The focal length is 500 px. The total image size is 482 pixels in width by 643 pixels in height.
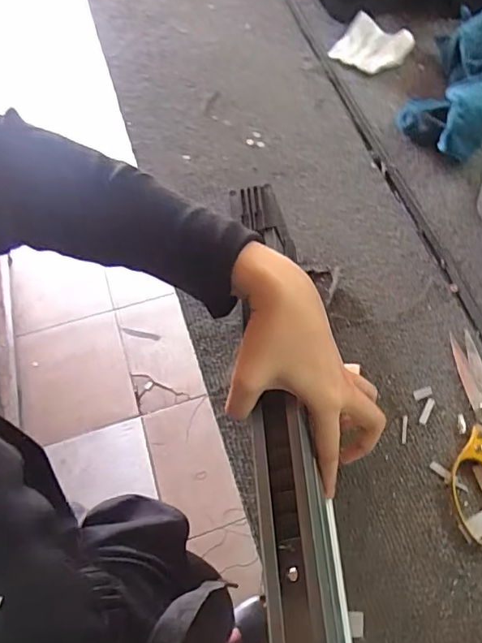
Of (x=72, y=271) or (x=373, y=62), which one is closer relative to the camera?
(x=373, y=62)

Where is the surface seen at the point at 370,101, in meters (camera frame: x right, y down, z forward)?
(0.163, -0.254, 0.620)

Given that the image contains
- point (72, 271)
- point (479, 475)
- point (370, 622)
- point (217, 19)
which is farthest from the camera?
point (72, 271)

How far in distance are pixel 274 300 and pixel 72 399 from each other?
4.690 feet

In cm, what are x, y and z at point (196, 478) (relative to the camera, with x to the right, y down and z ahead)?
(-10.3, 44.8, 142.8)

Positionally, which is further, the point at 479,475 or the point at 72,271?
the point at 72,271

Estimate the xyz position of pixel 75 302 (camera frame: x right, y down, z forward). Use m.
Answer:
(-0.479, -0.032, 1.819)

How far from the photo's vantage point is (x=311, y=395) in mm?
338

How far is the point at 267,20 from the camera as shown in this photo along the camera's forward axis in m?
0.73

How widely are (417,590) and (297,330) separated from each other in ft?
0.71

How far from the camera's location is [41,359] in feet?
5.57

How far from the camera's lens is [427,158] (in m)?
0.55

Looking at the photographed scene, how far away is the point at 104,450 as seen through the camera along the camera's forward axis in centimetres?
152.4

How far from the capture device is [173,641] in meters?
0.38

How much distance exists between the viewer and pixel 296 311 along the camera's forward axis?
32.4 centimetres

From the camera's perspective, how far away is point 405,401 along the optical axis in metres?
0.42

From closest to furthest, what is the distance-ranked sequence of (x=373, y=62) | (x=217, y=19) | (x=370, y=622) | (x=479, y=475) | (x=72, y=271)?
(x=370, y=622) < (x=479, y=475) < (x=373, y=62) < (x=217, y=19) < (x=72, y=271)

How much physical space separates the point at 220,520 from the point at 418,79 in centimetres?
112.5

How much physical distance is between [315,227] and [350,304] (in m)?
0.10

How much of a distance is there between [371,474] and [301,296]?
16.8 centimetres

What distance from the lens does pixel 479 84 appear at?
54.6 centimetres

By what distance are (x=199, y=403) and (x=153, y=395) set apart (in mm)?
135

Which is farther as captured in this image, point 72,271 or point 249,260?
point 72,271
